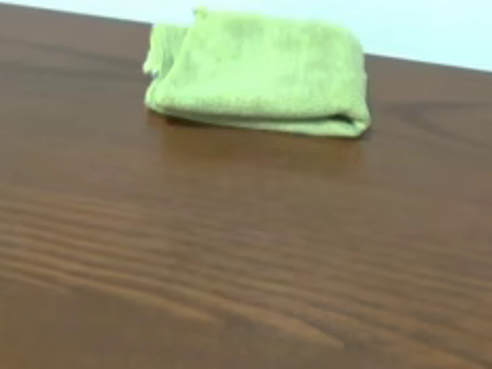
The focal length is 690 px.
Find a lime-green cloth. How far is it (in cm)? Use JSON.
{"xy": [253, 71], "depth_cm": 47.3}
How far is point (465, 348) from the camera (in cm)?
32.9
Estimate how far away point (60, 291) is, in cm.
34.2
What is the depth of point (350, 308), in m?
0.345
